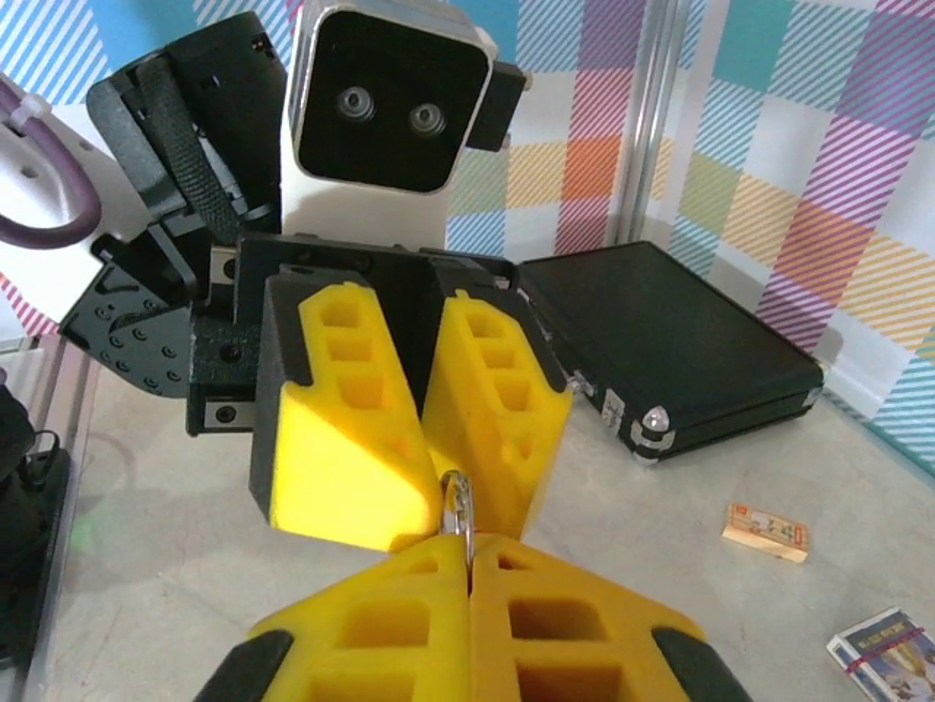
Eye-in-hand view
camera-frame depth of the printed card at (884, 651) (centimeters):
37.3
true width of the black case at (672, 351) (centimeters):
31.0
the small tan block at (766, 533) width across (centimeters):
3.0
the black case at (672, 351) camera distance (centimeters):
55.1
